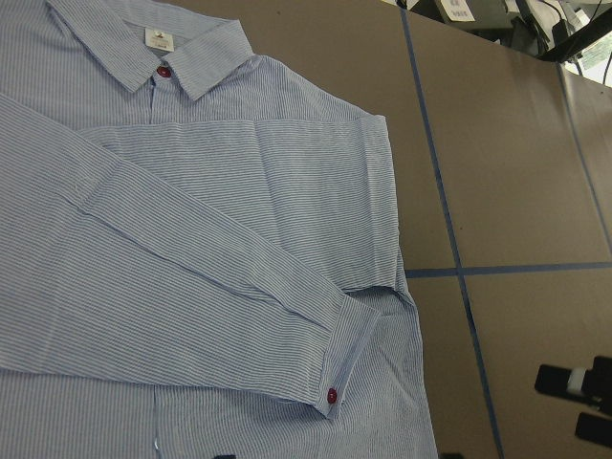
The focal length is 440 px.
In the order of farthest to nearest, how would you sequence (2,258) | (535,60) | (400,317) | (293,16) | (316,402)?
(535,60)
(293,16)
(400,317)
(316,402)
(2,258)

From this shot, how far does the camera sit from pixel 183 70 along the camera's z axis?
17.22 inches

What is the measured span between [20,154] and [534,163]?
71.2 centimetres

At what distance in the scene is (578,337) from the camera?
65.0 centimetres

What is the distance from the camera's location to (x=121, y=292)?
349 mm

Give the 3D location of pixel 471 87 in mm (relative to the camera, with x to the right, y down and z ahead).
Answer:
(261, -229, 703)

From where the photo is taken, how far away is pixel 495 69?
2.485 feet

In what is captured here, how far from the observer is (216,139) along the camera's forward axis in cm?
43.6

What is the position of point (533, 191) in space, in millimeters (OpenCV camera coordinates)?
(358, -64, 702)

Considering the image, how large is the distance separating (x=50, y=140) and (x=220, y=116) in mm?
159

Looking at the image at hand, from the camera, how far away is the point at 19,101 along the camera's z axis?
0.35 metres

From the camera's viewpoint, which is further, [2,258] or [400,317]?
[400,317]

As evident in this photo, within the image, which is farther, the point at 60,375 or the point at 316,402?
the point at 316,402

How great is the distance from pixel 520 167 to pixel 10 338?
0.70 metres

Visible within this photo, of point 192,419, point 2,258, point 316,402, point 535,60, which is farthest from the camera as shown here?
point 535,60

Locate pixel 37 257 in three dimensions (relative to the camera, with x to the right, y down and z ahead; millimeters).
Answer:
(-197, 19, 325)

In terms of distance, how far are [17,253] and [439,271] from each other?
435 mm

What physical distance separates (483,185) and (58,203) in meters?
0.54

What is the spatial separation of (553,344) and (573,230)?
8.59 inches

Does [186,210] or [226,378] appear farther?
[186,210]

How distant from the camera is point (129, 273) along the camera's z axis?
0.36 meters

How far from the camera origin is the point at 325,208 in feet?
1.58

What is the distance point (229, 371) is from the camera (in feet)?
1.22
